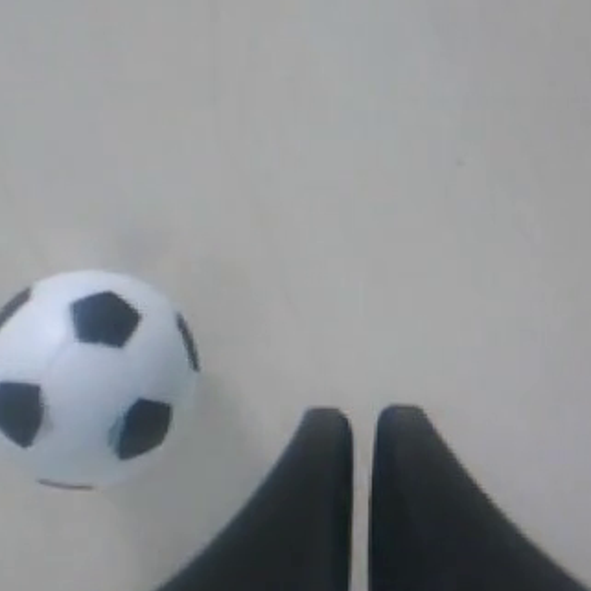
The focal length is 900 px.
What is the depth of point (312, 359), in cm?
16.6
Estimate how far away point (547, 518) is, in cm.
17.2
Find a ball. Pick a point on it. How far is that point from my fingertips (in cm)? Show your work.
Where the fingertips would meet: at (377, 517), depth: about 12.0 cm
Ball: at (83, 370), depth: about 13.3 cm
Ahead = object depth - fingertip depth = 13.3 - 12.0 = 1.3 cm
Right of the fingertips: about -4.3 cm
Down from the fingertips: about -1.8 cm
Distance = sqrt(ahead^2 + right^2 + down^2) = sqrt(1.3^2 + (-4.3)^2 + (-1.8)^2) = 4.8 cm
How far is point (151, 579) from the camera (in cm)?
18.8
